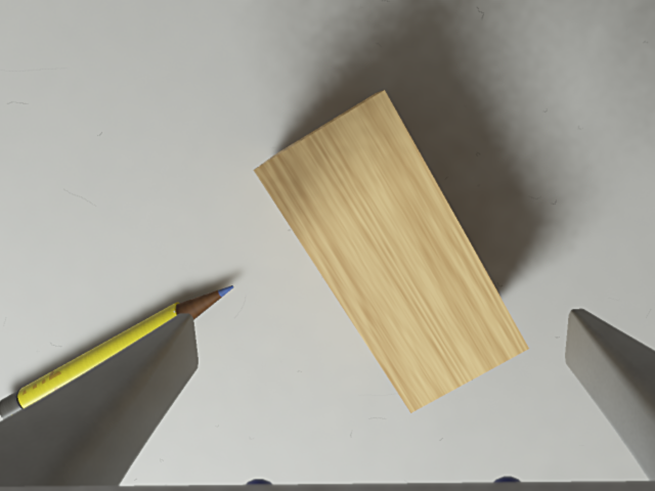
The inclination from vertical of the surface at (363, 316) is 90 degrees.
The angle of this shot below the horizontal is 75 degrees.
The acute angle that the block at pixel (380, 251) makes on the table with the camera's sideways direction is 58 degrees.
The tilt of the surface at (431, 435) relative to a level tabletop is 0 degrees.
